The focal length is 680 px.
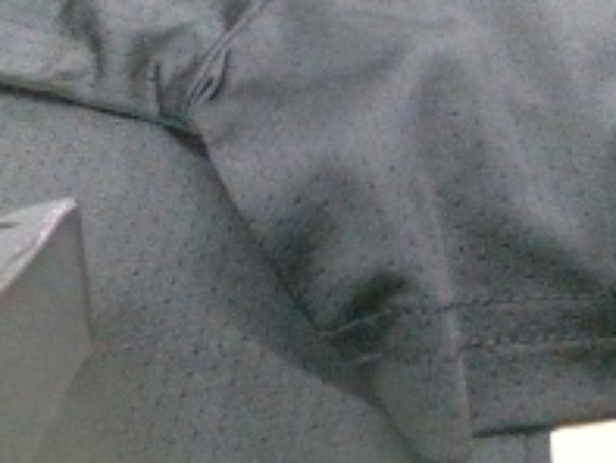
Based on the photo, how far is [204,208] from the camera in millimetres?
94

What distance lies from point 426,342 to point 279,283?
21mm

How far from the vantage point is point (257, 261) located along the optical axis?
0.092 metres

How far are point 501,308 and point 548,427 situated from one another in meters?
0.017

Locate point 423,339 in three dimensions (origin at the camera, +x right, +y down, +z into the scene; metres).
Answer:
(0.014, 0.013, 0.083)

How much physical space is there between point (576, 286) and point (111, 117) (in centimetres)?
6.9

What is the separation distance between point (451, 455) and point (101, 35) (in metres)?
0.078

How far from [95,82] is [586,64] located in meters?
0.079

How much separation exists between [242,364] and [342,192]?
2.6cm

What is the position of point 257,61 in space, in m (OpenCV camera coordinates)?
(-0.007, -0.025, 0.100)

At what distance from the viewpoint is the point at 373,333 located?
86mm

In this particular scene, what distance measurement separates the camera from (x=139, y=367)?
0.281ft

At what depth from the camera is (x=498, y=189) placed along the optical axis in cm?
10.0

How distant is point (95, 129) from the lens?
0.099 metres

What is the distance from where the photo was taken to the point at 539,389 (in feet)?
0.296

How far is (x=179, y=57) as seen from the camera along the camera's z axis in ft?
0.357

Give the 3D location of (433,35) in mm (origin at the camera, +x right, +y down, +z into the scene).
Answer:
(21, -33, 112)

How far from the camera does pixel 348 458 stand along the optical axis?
92 millimetres
